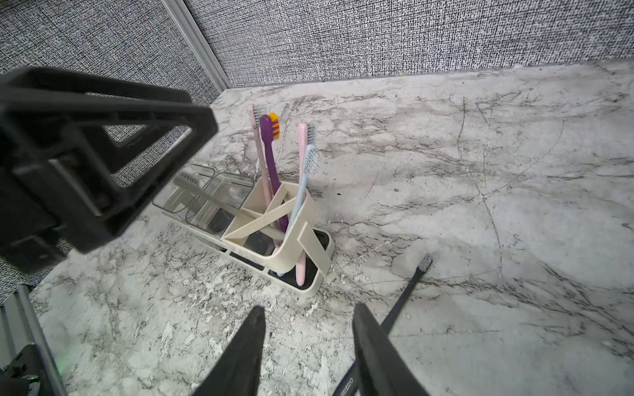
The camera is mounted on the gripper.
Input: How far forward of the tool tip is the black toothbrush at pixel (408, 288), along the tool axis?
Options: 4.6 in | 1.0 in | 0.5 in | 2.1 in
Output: 4.6 in
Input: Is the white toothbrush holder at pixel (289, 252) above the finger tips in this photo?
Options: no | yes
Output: yes
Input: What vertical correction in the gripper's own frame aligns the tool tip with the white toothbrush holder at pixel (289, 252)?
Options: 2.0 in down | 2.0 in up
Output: 2.0 in down
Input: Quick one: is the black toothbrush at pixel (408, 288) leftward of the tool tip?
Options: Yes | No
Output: No
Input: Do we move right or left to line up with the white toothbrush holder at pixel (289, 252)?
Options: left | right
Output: left
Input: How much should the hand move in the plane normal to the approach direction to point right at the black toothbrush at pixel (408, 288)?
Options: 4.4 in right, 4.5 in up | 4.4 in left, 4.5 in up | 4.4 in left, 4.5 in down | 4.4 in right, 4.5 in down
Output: 4.4 in right, 4.5 in down
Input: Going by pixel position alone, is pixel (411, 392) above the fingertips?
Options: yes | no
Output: no
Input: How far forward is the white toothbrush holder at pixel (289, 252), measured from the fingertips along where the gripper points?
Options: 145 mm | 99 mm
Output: 99 mm
